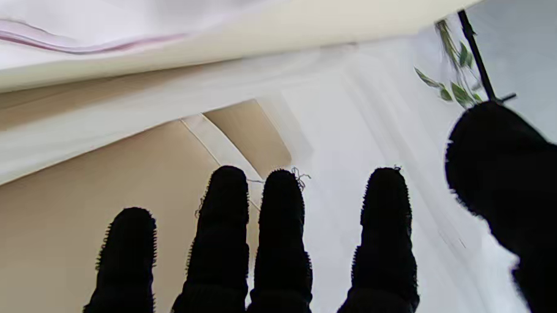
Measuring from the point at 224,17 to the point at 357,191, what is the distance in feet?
1.094

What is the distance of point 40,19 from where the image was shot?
0.225m

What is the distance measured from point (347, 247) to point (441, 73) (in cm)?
58.8

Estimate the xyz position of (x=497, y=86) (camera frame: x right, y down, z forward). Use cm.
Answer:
(67.6, -21.6, 99.9)

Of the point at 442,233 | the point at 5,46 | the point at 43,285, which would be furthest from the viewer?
the point at 442,233

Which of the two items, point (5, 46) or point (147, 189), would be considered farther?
point (147, 189)

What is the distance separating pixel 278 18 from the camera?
0.394 meters

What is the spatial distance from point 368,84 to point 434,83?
0.824ft

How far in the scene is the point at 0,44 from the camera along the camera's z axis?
0.234 m

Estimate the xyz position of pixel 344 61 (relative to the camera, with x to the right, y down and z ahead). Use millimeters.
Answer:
(132, -189, 648)

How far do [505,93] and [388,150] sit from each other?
0.649 metres

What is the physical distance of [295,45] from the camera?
55.3cm

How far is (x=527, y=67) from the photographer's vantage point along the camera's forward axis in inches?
37.17

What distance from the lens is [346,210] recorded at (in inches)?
19.83

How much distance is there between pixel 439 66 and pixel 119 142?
0.785m

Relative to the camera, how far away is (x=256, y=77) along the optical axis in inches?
20.05

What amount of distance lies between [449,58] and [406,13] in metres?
0.367

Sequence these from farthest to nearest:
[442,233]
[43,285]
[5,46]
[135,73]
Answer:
[442,233], [135,73], [43,285], [5,46]

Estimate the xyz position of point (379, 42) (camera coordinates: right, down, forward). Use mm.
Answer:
(230, -260, 740)

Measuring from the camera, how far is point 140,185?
374 mm

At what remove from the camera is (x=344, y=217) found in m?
0.497

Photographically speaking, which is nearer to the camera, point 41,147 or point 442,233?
point 41,147

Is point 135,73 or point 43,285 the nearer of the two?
point 43,285
